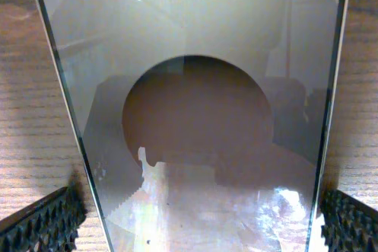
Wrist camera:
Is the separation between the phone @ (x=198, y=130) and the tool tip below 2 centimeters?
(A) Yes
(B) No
B

